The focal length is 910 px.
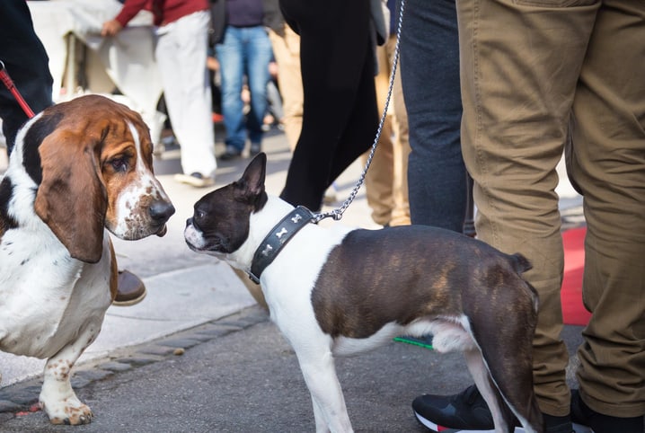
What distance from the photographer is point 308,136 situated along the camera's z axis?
3.65 metres

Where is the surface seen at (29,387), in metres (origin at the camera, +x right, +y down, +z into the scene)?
(-1.11, 0.64, 3.45)

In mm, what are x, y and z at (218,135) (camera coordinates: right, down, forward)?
(-1343, -1053, 11844)

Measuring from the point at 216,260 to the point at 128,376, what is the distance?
6.21 ft

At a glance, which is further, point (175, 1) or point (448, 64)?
point (175, 1)

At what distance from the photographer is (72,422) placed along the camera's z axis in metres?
3.09

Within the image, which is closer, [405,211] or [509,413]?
[509,413]

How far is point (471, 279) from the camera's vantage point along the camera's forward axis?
2428 millimetres

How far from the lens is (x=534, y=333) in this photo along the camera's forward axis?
2.48 meters

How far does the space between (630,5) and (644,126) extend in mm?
361

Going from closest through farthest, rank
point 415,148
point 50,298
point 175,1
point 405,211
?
point 50,298 < point 415,148 < point 405,211 < point 175,1

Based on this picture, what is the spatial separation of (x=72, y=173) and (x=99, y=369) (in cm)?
122

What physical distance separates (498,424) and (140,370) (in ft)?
5.16

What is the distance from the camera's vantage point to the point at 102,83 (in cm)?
923

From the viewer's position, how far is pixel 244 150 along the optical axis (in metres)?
10.6

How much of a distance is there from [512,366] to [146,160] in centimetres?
135

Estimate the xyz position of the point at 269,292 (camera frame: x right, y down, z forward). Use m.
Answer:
(-0.15, 0.21, 2.59)

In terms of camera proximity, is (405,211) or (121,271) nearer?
(121,271)

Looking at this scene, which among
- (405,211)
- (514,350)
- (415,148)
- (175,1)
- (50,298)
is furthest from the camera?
(175,1)

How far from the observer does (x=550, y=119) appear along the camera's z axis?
102 inches

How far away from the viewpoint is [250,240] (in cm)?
267

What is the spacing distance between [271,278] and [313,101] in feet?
4.01

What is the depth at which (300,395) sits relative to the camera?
3361 mm
